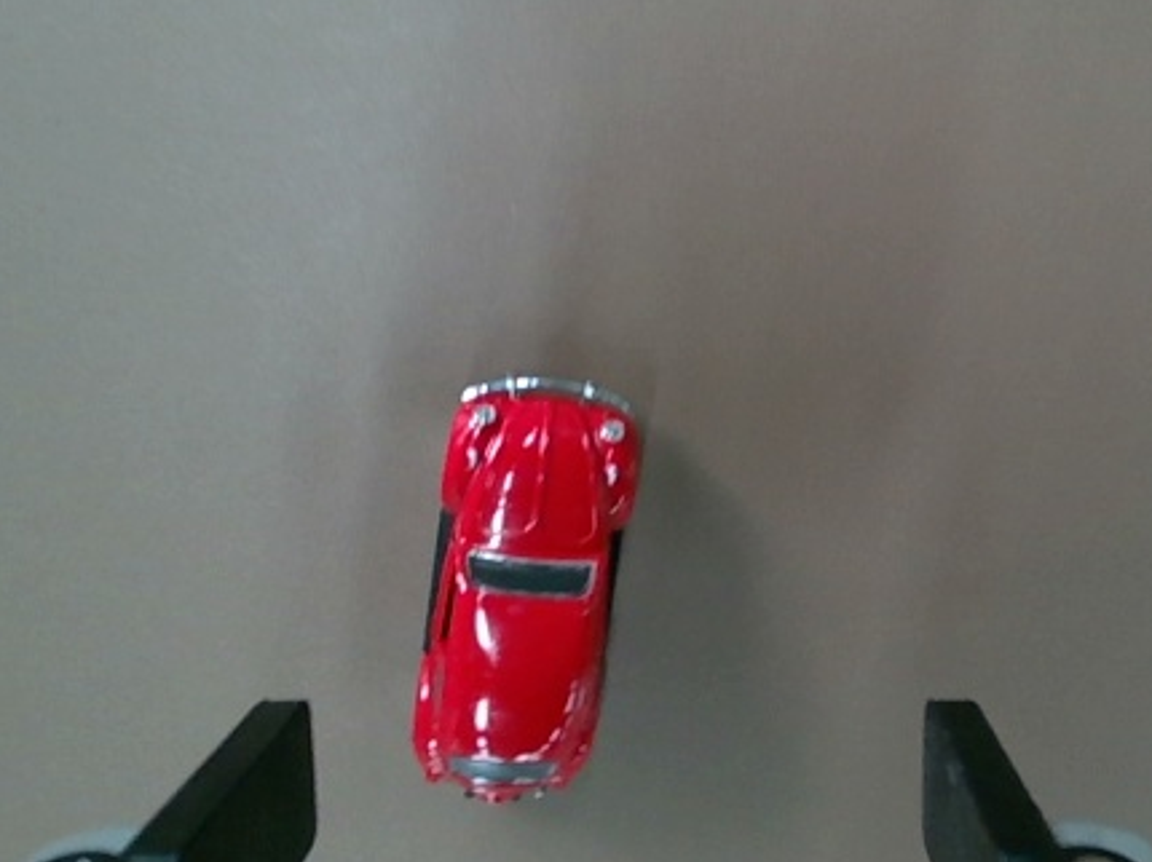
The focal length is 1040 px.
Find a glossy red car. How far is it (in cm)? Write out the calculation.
Position in the image: (545, 456)
Edges: (433, 577), (611, 602)
Apparent span = sqrt((611 - 433)^2 + (602 - 577)^2) = 180 px
True span ≈ 4.4 cm
Distance = focal length * true span / apparent span = 1040 * 4.4 / 180 = 25.4 cm
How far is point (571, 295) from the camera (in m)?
0.27
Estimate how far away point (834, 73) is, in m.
0.27
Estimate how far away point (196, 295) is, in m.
0.26
